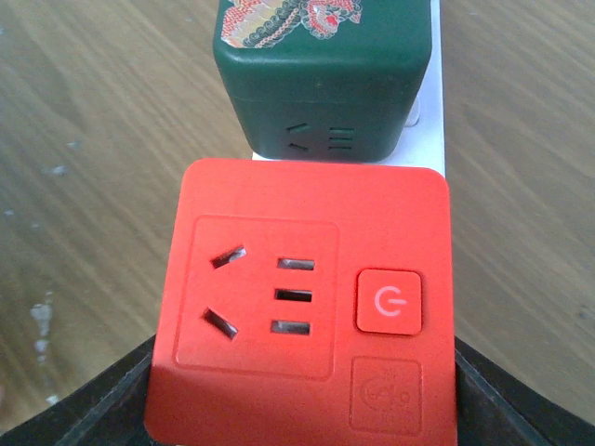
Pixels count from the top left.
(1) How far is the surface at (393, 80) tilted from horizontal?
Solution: about 88°
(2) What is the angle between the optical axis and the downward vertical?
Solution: about 15°
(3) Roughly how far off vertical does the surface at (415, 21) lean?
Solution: about 84°
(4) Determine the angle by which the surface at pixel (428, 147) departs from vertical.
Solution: about 90°
